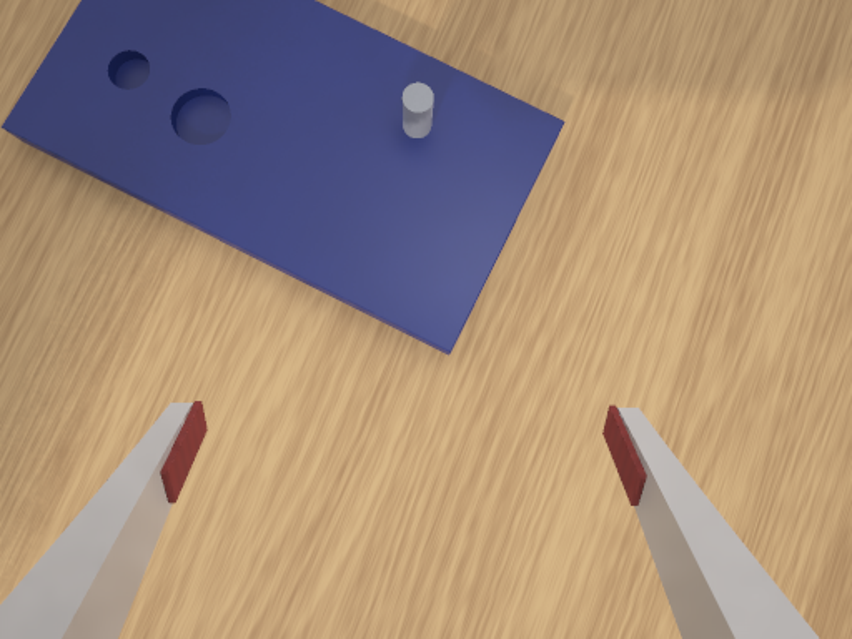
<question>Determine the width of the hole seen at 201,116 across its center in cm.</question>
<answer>1.8 cm</answer>
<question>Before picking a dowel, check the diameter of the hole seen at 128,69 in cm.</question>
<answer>1.3 cm</answer>
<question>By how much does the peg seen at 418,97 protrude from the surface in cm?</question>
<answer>1.7 cm</answer>
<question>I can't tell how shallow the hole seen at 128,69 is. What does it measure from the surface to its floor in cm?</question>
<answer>0.5 cm</answer>
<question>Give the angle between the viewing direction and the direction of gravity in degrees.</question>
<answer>7°</answer>
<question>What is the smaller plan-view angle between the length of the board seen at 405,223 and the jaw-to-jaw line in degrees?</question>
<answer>26°</answer>
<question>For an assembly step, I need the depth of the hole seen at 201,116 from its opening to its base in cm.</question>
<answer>0.4 cm</answer>
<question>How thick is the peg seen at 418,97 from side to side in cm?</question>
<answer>0.9 cm</answer>
